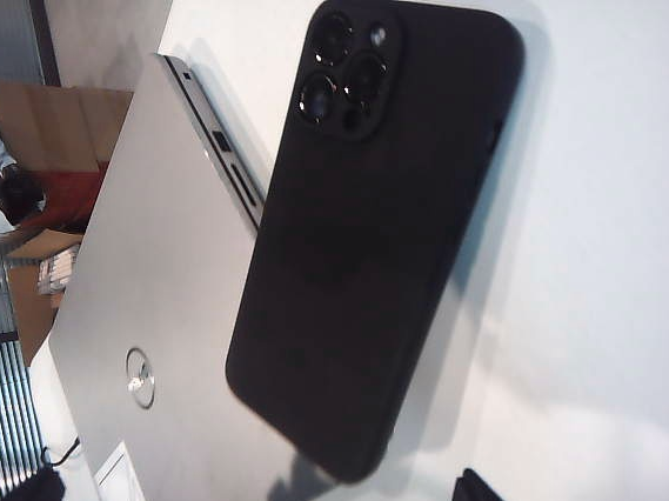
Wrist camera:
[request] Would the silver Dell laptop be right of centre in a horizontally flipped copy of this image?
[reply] yes
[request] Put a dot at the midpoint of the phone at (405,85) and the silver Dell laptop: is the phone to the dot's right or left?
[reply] right
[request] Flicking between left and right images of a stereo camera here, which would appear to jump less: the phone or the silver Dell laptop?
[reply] the silver Dell laptop
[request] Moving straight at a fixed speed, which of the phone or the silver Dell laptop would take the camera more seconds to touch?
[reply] the silver Dell laptop
